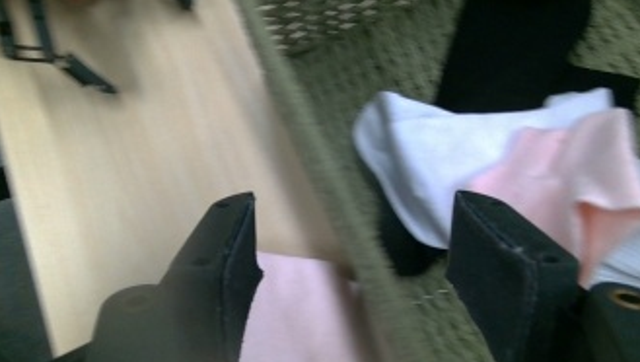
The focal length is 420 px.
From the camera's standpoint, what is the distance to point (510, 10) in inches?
11.25

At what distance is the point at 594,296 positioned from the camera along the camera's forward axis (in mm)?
66

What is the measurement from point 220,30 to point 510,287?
0.305 metres

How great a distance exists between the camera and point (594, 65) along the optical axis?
282 mm

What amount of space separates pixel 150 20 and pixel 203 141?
0.116m

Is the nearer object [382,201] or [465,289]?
[465,289]

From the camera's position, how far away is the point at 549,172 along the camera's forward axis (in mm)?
217

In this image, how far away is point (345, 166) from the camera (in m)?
0.279

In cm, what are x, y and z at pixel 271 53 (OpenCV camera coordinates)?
(-2.0, -5.3, 17.8)

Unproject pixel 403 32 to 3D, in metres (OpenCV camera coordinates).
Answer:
(0.059, -0.105, 0.303)

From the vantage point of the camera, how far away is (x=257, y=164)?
29.3 cm

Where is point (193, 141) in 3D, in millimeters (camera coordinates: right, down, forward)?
(-91, -28, 304)

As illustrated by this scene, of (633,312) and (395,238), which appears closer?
(633,312)

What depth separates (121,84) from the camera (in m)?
0.324

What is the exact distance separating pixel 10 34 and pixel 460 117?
292 mm

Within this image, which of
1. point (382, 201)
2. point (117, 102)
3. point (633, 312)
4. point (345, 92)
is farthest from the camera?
point (117, 102)

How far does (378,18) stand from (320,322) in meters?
0.210

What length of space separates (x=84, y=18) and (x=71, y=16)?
0.013 m

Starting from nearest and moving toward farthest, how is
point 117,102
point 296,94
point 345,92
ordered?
point 296,94 < point 345,92 < point 117,102

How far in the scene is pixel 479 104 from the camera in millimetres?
257

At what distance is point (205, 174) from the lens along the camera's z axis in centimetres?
29.6

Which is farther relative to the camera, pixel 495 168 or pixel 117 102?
pixel 117 102

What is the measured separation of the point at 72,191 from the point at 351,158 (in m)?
0.202
